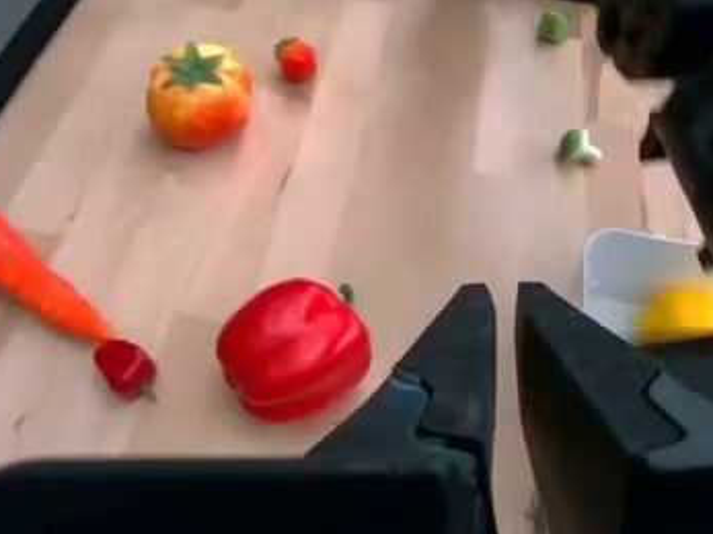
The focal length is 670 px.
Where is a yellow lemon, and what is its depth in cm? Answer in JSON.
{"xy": [689, 315], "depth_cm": 43.9}
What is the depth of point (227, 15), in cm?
62.8
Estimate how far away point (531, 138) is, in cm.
58.4
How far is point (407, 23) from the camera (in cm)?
65.4
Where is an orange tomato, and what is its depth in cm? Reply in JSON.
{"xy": [200, 81], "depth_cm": 49.0}
